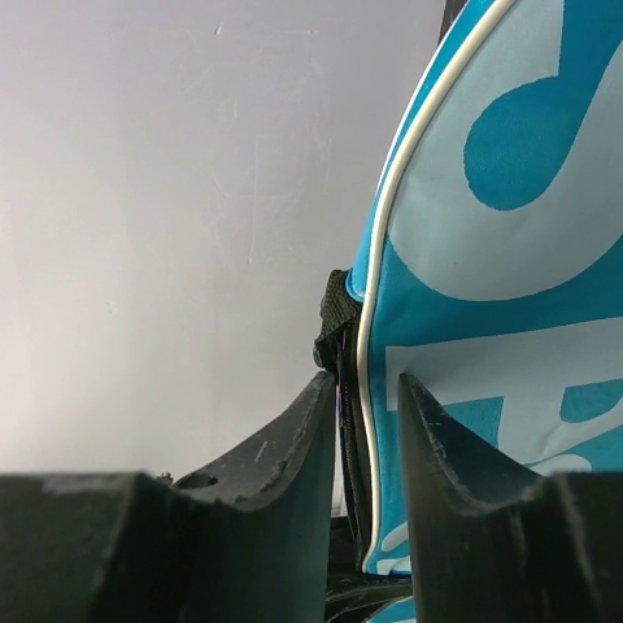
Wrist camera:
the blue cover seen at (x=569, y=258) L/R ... right
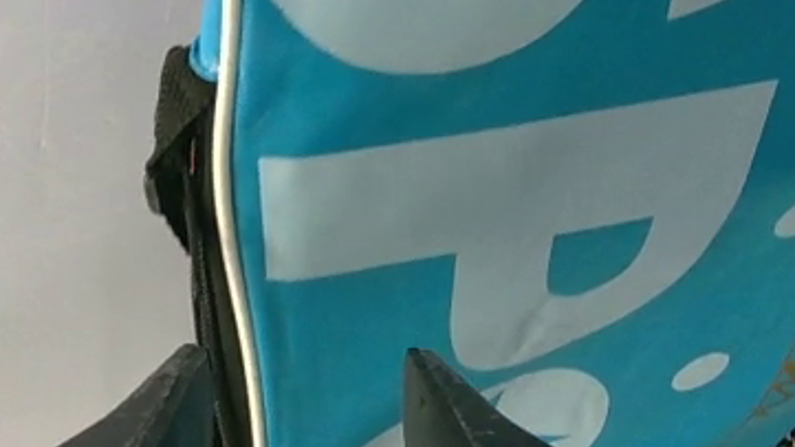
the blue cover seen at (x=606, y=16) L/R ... right
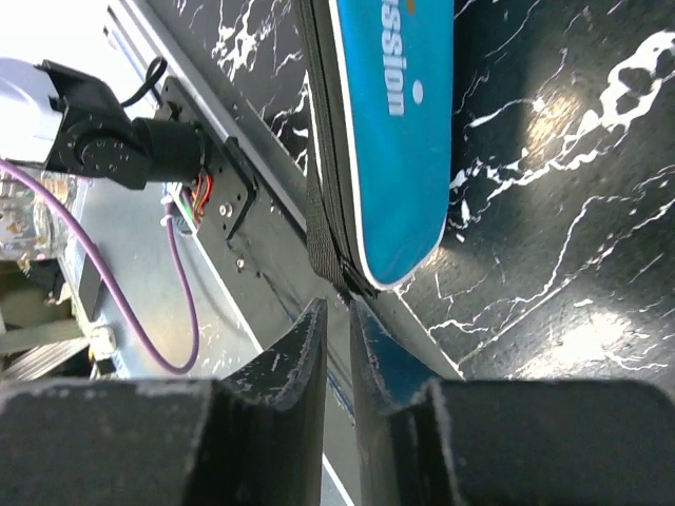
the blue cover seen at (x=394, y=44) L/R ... right
